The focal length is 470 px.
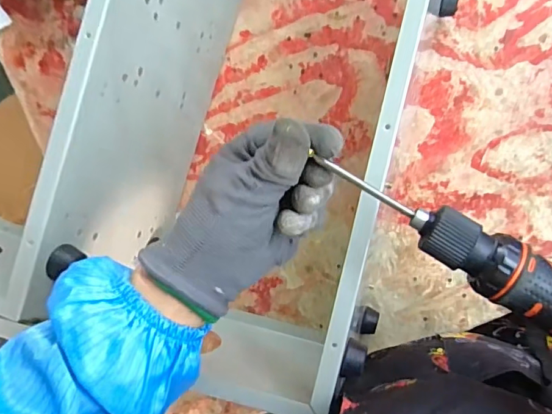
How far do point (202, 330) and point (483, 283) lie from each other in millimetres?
183

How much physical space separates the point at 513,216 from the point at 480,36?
0.659ft

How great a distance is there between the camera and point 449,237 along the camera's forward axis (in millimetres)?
253

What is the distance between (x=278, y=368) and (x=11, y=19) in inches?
21.10

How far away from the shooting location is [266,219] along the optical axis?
0.949 feet

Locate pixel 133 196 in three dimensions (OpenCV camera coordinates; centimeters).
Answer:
(-13.7, -0.8, 51.7)

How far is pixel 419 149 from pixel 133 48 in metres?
0.295

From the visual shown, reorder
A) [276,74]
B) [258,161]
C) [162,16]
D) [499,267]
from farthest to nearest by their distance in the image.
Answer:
[276,74] → [162,16] → [258,161] → [499,267]

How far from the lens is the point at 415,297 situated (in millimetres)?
515

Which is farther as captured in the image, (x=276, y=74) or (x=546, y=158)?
(x=276, y=74)

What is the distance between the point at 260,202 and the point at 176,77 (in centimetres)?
27.8

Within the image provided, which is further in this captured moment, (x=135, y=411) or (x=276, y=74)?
(x=276, y=74)

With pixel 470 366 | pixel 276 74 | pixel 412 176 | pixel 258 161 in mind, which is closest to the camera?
pixel 258 161

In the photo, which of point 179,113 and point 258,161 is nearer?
point 258,161

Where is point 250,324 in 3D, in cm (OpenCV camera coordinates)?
(-2.7, 14.1, 56.3)

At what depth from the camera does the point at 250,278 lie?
30.9cm

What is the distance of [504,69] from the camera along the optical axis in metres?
0.491

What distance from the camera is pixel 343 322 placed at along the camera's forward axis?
339 mm

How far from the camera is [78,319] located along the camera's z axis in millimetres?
290

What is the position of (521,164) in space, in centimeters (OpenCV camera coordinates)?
(27.1, -4.8, 48.2)

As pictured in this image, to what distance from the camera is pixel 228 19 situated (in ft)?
1.891

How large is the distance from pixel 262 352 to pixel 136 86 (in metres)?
0.311

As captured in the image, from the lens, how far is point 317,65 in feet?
1.833
